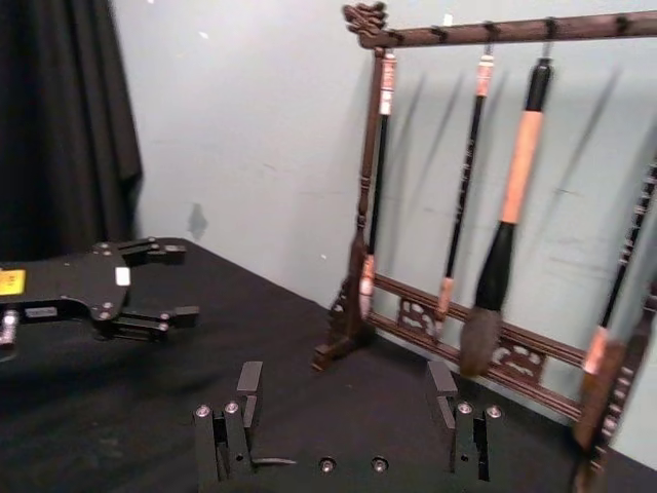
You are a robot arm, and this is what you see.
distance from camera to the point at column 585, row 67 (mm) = 315
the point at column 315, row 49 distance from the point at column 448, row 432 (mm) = 480
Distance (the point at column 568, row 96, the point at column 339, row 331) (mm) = 309
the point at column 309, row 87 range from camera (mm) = 520
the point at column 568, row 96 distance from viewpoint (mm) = 327
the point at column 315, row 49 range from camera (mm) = 500
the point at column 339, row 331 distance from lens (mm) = 450
